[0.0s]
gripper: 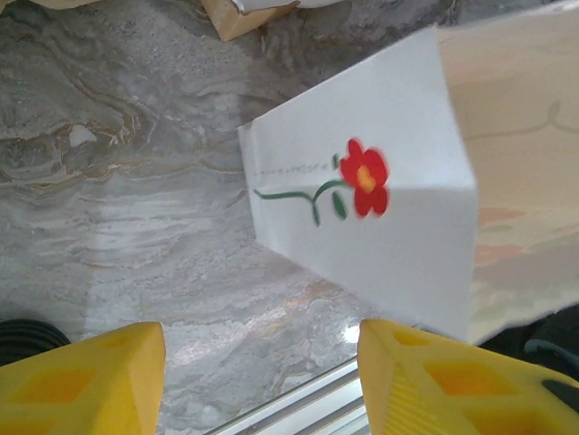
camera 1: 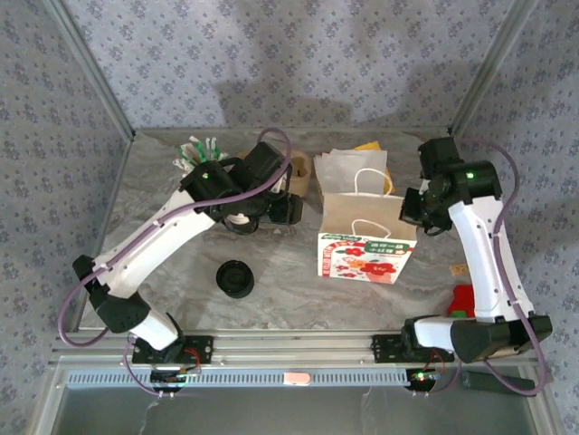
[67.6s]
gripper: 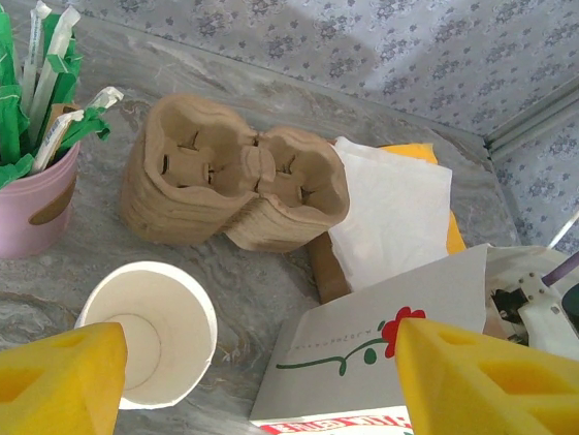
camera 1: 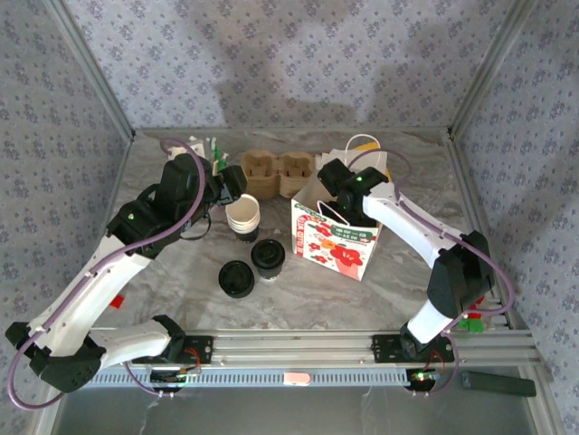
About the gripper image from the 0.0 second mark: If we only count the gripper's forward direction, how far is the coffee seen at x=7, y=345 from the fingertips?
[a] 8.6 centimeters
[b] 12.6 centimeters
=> [b] 12.6 centimeters
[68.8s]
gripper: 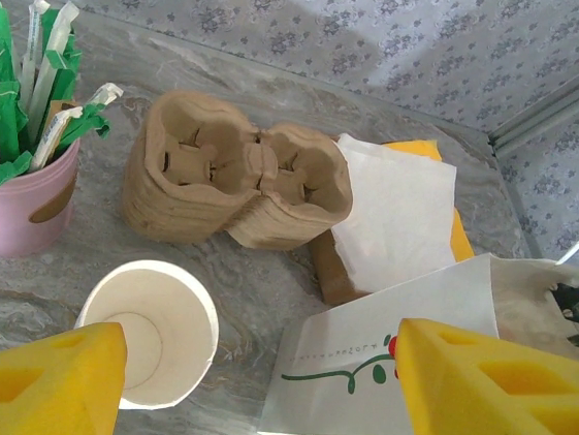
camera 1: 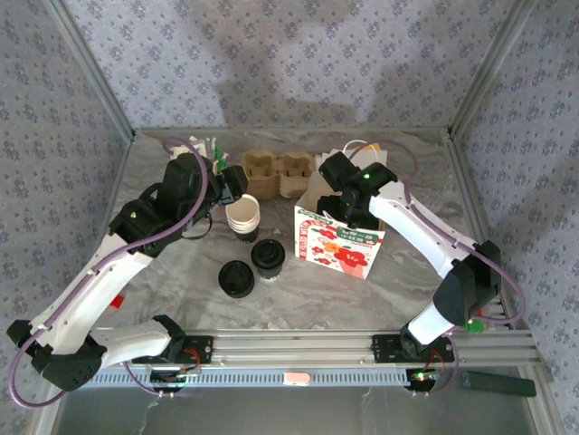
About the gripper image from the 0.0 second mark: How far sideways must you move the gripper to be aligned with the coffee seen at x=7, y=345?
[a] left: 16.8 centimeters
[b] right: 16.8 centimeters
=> [a] left: 16.8 centimeters
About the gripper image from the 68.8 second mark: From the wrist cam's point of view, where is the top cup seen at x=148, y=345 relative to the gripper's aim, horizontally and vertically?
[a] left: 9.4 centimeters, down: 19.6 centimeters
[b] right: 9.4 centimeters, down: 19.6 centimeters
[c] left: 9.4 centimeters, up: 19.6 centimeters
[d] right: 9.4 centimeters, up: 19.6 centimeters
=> [a] left: 9.4 centimeters, down: 19.6 centimeters
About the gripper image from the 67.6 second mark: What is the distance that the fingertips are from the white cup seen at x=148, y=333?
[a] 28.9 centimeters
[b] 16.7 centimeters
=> [a] 28.9 centimeters
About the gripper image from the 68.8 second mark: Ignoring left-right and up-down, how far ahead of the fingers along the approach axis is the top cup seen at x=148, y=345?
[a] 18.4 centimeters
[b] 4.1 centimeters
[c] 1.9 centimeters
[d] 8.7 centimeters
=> [a] 18.4 centimeters
